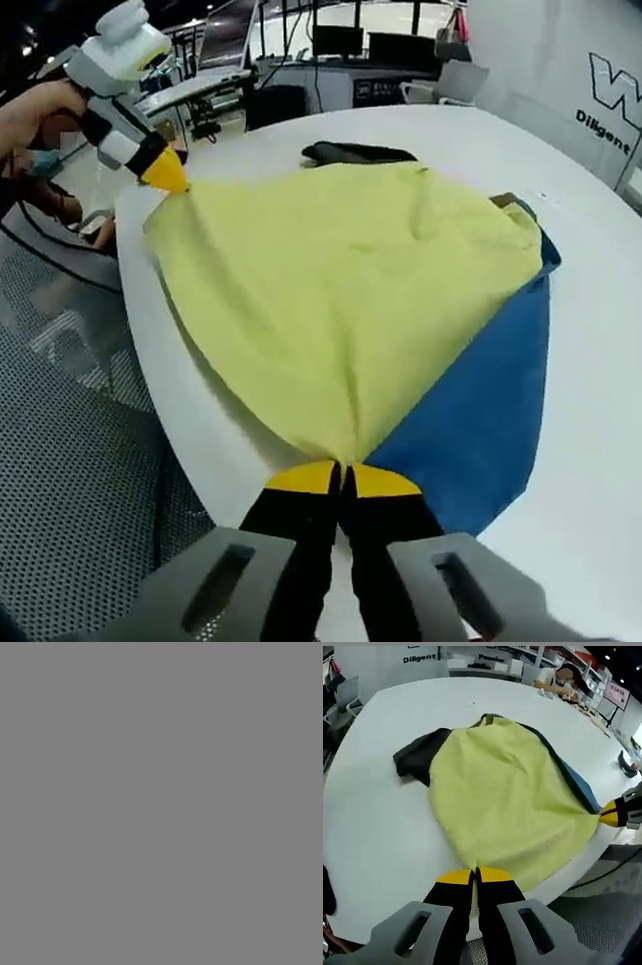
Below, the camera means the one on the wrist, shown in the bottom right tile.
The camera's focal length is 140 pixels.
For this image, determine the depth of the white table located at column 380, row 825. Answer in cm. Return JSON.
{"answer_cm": 17.7}
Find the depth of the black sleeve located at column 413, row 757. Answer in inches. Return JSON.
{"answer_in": 8.6}
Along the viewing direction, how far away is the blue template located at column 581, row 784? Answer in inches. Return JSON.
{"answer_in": 10.5}
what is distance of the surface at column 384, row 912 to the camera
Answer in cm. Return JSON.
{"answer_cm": 11.9}
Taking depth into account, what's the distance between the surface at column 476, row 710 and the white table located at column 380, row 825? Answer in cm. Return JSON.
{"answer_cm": 42.3}
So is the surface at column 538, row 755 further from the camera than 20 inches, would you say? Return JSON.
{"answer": false}
